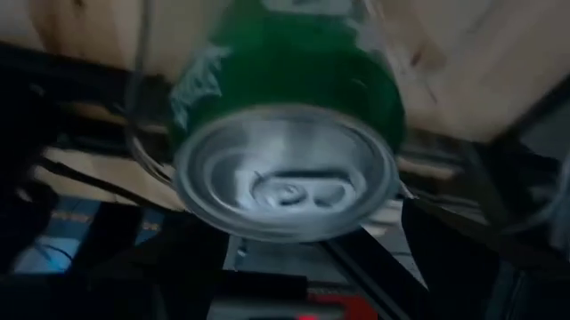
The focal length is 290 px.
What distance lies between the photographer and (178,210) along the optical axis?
0.313 metres

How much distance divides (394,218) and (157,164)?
0.242m

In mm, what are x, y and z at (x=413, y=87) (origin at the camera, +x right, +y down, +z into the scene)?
(90, -54, 204)

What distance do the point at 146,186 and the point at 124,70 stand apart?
12.4 cm

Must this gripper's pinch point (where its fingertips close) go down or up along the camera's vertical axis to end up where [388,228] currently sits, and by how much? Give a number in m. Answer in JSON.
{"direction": "down", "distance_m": 0.057}

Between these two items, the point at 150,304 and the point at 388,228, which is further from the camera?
the point at 388,228

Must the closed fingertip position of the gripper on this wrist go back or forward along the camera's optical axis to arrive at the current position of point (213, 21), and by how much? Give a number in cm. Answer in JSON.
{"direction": "forward", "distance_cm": 5.7}

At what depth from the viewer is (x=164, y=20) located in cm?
16.6

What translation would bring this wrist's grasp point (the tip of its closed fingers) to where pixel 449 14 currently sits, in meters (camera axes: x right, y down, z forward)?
(0.084, -0.105, 0.056)

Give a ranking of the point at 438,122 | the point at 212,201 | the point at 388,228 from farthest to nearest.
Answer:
the point at 388,228
the point at 438,122
the point at 212,201

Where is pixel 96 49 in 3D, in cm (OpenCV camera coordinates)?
(-11.8, -7.1, 17.7)

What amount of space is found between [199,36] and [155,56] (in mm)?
34

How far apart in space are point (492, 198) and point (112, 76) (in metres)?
0.283

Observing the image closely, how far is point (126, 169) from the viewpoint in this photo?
0.254 metres

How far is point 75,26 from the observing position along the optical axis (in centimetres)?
16.7

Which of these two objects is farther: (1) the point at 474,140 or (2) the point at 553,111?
(1) the point at 474,140

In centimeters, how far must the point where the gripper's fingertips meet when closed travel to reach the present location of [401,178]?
17.9

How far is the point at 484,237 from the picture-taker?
0.236ft

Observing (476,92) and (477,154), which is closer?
(476,92)

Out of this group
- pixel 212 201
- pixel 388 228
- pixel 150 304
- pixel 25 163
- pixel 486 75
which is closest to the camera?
pixel 150 304

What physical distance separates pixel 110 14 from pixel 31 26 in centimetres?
4.9

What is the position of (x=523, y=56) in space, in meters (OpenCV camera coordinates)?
(0.154, -0.070, 0.186)

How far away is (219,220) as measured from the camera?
85 mm

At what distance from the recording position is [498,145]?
0.240 meters

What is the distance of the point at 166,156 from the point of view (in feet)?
0.737

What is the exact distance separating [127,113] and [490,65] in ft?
0.804

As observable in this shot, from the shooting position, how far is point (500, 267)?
0.204ft
